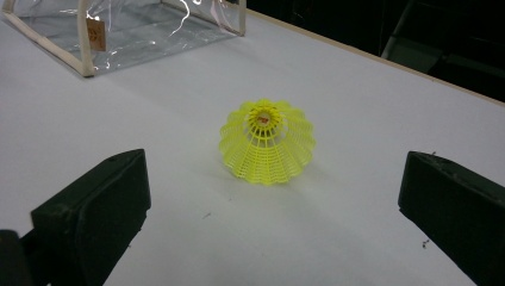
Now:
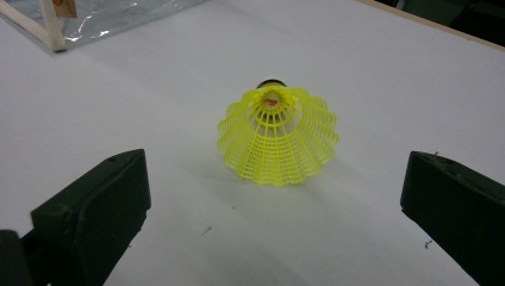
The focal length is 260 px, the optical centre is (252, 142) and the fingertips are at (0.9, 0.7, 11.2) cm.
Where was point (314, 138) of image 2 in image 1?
[297, 146]
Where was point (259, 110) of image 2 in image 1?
[253, 125]
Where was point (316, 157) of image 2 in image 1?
[298, 161]
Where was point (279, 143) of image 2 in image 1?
[269, 152]
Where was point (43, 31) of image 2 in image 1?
[76, 61]
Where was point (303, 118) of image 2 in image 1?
[288, 131]
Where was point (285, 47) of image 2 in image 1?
[275, 76]
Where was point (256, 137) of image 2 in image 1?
[250, 147]
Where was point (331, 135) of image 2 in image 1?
[310, 140]
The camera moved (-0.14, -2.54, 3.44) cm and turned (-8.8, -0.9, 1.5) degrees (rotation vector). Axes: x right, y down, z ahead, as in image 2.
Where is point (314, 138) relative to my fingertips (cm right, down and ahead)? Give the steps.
Match in image 1: (297, 146)
Lens distortion: small
Corrected for the turn = (297, 146) rotated by (8.8, 0.9, -1.5) degrees = (301, 105)
Parallax in y = 105 - 138 = -33 px
Pixels from centre = 105 - 142 = -37 px
Depth = (focal length · move down - pixels from centre · move ahead) / parallax = (260 · (-2.54) - (-37) · 3.44) / (-33) = (-660.4 - (-127.28)) / (-33) = -533.12 / (-33) = 16.2 cm
Right of the camera = (x - centre x) · depth / focal length = (314 - 252) · 16.2 / 260 = 3.9 cm
Down from the camera = (y - centre y) · depth / focal length = (138 - 142) · 16.2 / 260 = -0.2 cm
From the fingertips = (right, down, depth) - fingertips = (3.9, -0.2, 16.2) - (0.9, 0.7, 11.2) = (3.0, -0.9, 5.0) cm
Would closing now pinch that exact spot? no
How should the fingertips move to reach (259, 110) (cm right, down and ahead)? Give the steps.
Match in image 1: (253, 125)
Lens distortion: small
Corrected for the turn = (253, 125) rotated by (8.8, 0.9, -1.5) degrees = (256, 84)
Parallax in y = 84 - 110 = -26 px
Pixels from centre = 84 - 142 = -58 px
Depth = (focal length · move down - pixels from centre · move ahead) / parallax = (260 · (-2.54) - (-58) · 3.44) / (-26) = (-660.4 - (-199.52)) / (-26) = -460.88 / (-26) = 17.7 cm
Right of the camera = (x - centre x) · depth / focal length = (259 - 252) · 17.7 / 260 = 0.5 cm
Down from the camera = (y - centre y) · depth / focal length = (110 - 142) · 17.7 / 260 = -2.2 cm
From the fingertips = (right, down, depth) - fingertips = (0.5, -2.2, 17.7) - (0.9, 0.7, 11.2) = (-0.4, -2.9, 6.5) cm
Would closing now pinch that exact spot? no
